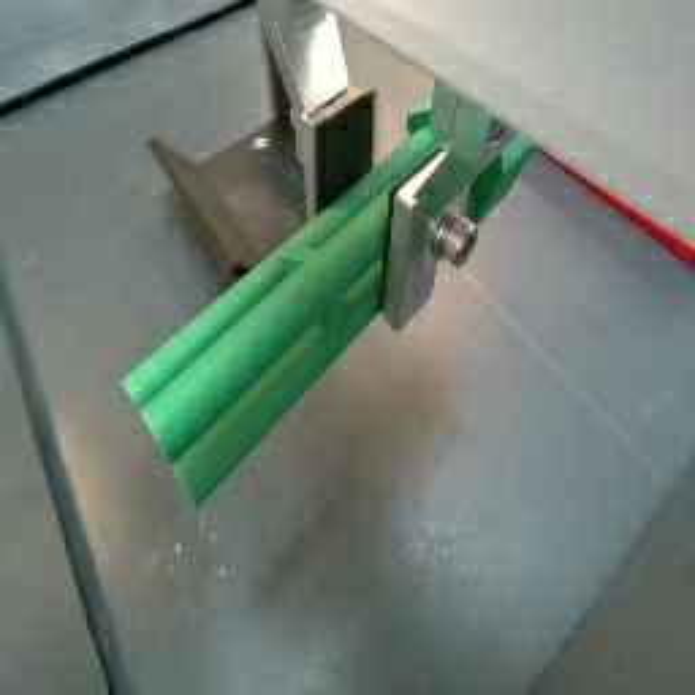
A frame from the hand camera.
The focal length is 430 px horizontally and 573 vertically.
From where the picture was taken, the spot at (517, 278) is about 27.5 cm away.
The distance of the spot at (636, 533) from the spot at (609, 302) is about 11.1 cm.
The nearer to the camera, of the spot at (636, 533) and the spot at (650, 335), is the spot at (636, 533).
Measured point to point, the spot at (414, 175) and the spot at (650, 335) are 21.5 cm apart.
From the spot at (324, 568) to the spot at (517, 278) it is 18.2 cm.
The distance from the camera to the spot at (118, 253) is 29.7 cm.
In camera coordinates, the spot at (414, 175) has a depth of 11.6 cm.
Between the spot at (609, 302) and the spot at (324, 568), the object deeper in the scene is the spot at (609, 302).
